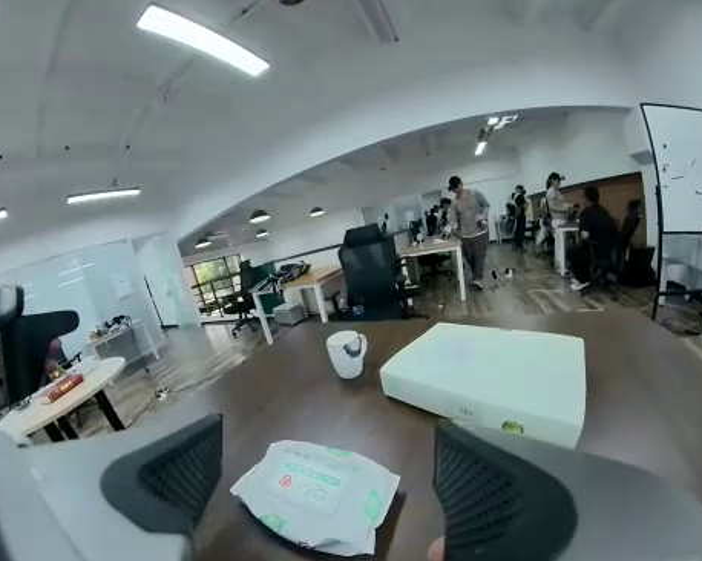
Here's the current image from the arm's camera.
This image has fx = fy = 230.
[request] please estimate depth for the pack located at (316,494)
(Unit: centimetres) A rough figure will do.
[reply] about 21 centimetres
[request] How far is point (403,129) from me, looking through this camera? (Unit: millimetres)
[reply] about 2595 millimetres
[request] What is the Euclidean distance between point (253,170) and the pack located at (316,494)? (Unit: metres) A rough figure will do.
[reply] about 4.19 metres
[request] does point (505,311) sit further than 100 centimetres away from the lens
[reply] yes
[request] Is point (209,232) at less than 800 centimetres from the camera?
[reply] yes
